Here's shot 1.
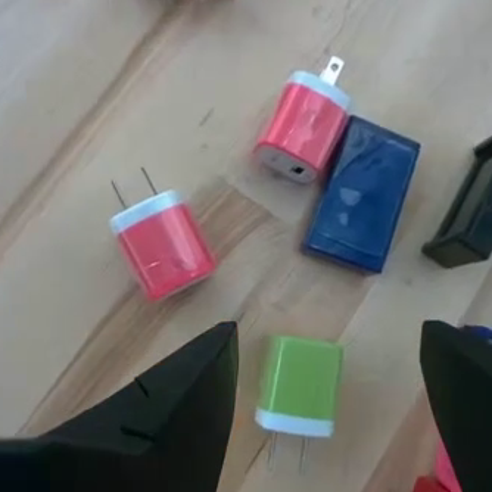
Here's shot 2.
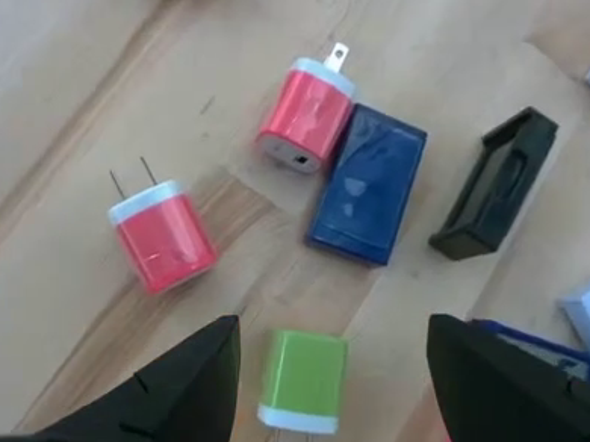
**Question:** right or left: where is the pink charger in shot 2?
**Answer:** left

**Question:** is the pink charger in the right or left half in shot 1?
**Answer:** left

